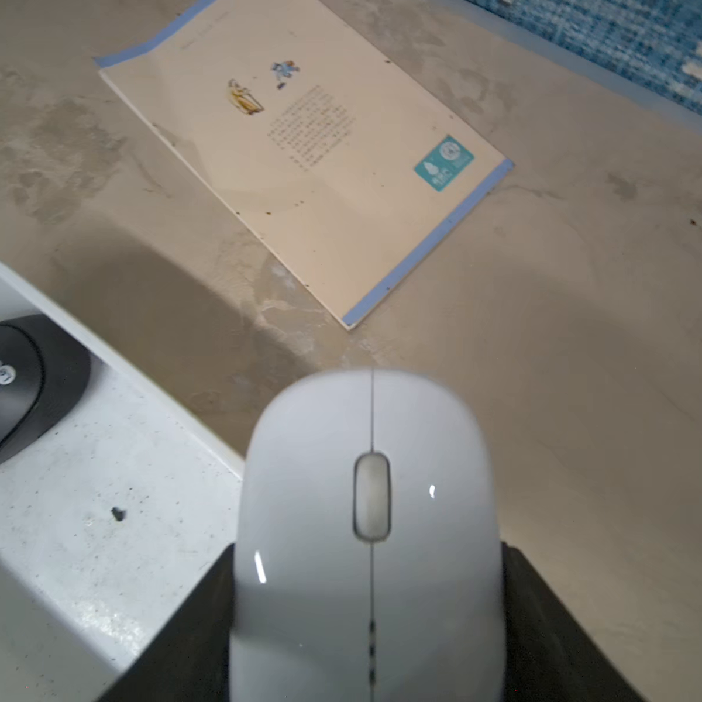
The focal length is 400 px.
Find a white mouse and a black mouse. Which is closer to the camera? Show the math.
White mouse: at (375, 635), depth ≈ 7.1 cm
Black mouse: at (12, 381), depth ≈ 21.0 cm
Comparison: 7.1 < 21.0
Closer to the camera: white mouse
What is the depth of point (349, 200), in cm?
27.2
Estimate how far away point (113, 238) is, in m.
0.269
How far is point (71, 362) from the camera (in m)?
0.223
